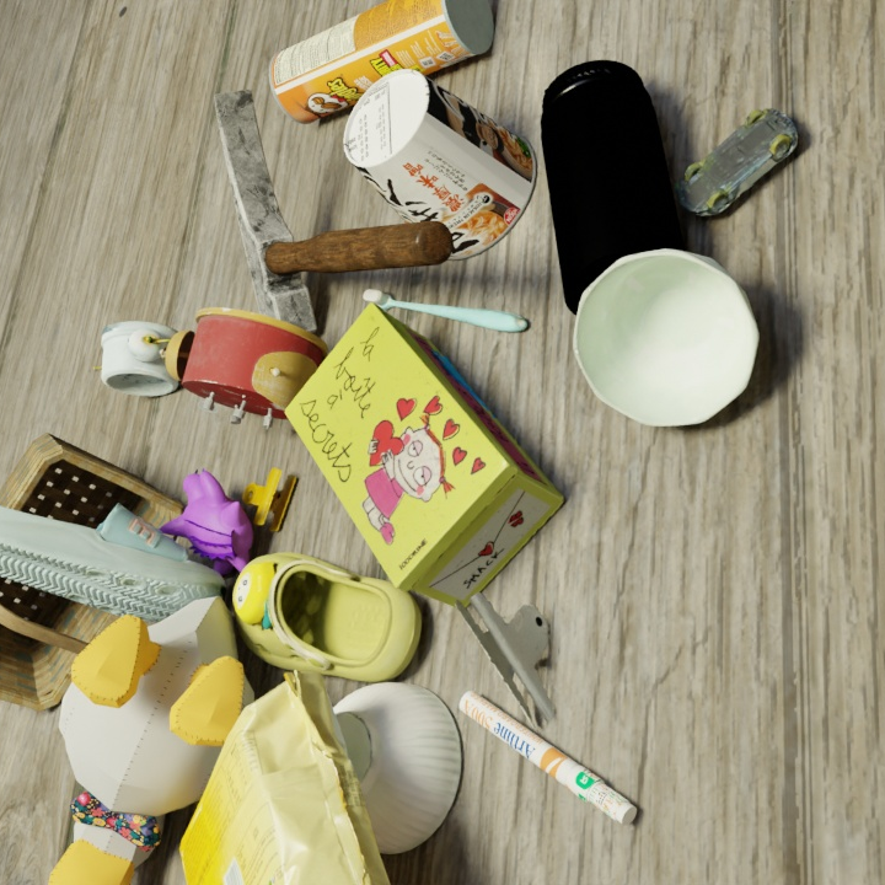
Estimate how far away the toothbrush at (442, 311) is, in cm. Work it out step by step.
Opposite edges: (362, 297), (530, 325)
Physical span across the line of sight ≈ 14.0 cm
Span in pixels = sqrt((530 - 362)^2 + (325 - 297)^2) = 170 px
Focal length ≈ 1130 px
Depth = focal length * physical span / span in pixels = 1130 * 14.0 / 170 = 93.1 cm
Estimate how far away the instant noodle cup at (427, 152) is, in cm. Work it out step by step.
Opposite edges: (364, 92), (516, 223)
Physical span across the line of sight ≈ 16.3 cm
Span in pixels = sqrt((516 - 364)^2 + (223 - 92)^2) = 201 px
Depth = focal length * physical span / span in pixels = 1130 * 16.3 / 201 = 91.6 cm
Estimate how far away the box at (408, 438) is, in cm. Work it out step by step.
Opposite edges: (325, 357), (504, 568)
Physical span across the line of sight ≈ 20.8 cm
Span in pixels = sqrt((504 - 325)^2 + (568 - 357)^2) = 277 px
Depth = focal length * physical span / span in pixels = 1130 * 20.8 / 277 = 84.9 cm
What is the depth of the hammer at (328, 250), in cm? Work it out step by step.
Opposite edges: (213, 100), (447, 259)
Physical span across the line of sight ≈ 22.4 cm
Span in pixels = sqrt((447 - 213)^2 + (259 - 100)^2) = 283 px
Depth = focal length * physical span / span in pixels = 1130 * 22.4 / 283 = 89.4 cm
